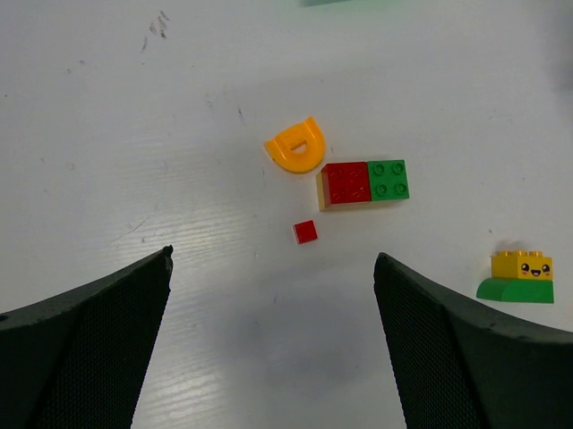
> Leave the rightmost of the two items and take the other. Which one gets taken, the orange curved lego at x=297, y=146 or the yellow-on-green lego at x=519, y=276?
the orange curved lego
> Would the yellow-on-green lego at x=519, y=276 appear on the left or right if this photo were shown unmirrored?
right
